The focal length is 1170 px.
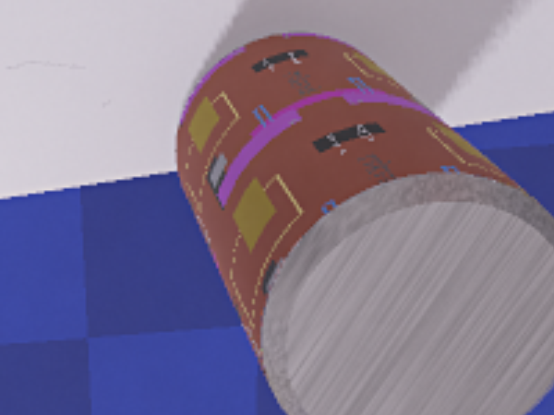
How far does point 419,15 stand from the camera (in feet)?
1.144

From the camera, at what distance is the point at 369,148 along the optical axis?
0.822ft

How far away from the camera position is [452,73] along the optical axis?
0.358 meters

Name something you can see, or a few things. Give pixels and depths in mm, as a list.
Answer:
- can (375, 253): 234 mm

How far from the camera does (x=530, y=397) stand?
0.836 feet
